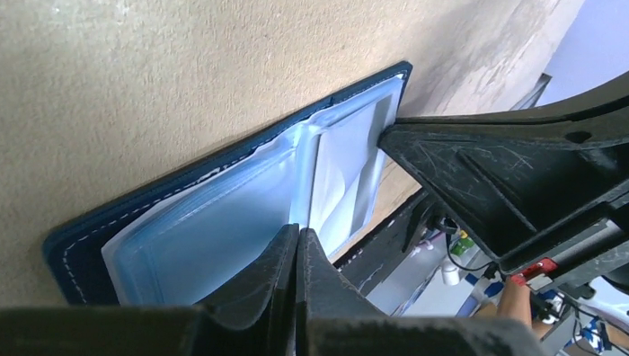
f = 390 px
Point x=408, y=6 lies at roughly 15.3 cm from the camera.
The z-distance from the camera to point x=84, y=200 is 9.0 cm.
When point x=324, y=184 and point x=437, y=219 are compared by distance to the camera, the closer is point x=324, y=184.
